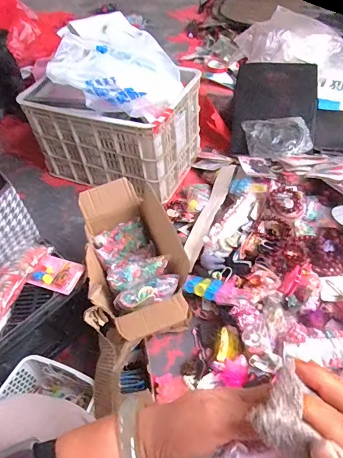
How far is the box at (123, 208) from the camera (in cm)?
82.5
